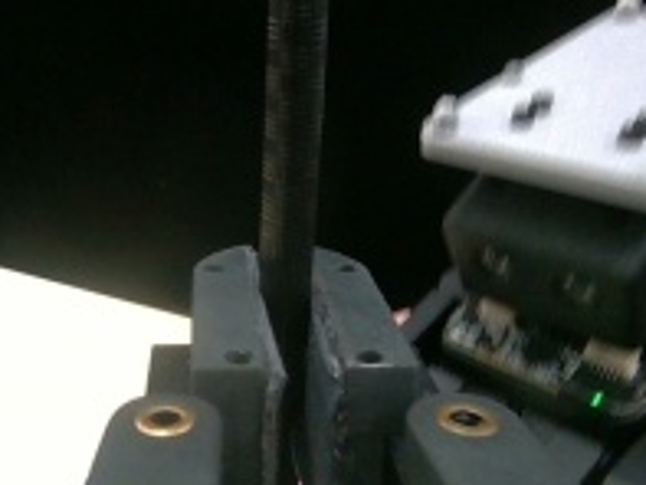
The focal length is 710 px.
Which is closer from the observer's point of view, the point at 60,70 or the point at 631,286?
the point at 631,286

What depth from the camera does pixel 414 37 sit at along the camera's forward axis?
1065mm

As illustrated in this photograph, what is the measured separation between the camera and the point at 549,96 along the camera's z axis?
0.166 meters

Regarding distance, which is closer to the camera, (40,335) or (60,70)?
(40,335)

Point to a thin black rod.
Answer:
(293, 116)

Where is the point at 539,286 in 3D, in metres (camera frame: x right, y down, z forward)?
(0.048, 0.010, 0.171)

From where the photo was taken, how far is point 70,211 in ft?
4.208

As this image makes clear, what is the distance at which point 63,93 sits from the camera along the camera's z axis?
1200 millimetres

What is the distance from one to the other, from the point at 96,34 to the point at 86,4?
4.9 centimetres

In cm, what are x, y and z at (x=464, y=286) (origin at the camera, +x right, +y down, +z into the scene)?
(3.5, 1.2, 19.2)

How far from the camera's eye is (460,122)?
0.550 feet

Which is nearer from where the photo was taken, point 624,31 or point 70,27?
point 624,31

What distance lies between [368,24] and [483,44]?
6.43 inches

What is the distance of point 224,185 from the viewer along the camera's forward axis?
3.913 feet

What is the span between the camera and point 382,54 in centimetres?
108.3

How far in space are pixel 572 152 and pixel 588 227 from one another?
17 mm

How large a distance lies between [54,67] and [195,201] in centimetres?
34.1

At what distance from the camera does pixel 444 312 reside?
0.196 metres
